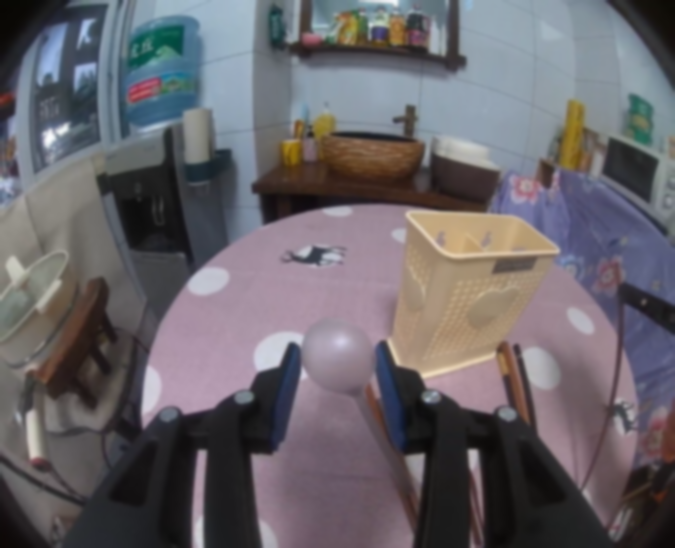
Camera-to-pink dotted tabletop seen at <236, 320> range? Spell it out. twelve inches
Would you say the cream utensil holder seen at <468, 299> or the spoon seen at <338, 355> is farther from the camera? the cream utensil holder
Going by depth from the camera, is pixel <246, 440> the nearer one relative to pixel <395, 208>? yes
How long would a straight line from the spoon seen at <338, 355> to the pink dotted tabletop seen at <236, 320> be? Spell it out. nine inches
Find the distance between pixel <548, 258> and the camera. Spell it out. seven inches
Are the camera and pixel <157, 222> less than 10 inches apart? no
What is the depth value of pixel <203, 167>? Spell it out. twenty-five inches
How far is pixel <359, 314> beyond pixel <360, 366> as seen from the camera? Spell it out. eight inches
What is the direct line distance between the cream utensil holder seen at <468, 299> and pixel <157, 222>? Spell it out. thirty-five inches
